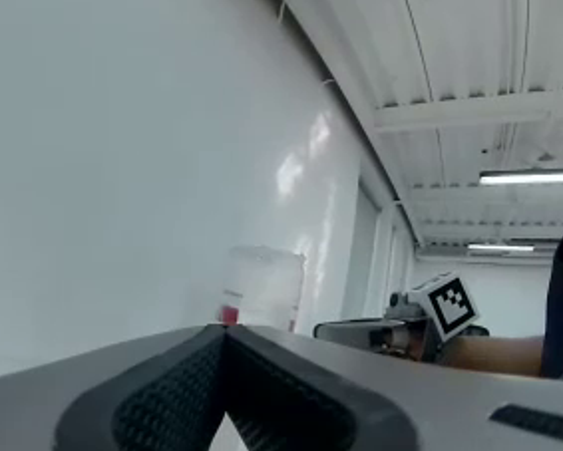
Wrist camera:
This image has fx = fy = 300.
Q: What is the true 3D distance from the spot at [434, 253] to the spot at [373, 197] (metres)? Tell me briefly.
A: It comes to 3.11 meters.
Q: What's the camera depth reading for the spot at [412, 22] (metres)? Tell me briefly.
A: 1.64 meters, roughly.
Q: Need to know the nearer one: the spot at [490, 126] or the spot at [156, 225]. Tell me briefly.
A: The spot at [156, 225] is nearer.
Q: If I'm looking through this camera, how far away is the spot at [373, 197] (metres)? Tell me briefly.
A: 3.89 meters from the camera.
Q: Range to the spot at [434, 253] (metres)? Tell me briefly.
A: It's 6.10 meters away.
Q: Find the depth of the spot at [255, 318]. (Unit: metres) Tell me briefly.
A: Maybe 0.89 meters.
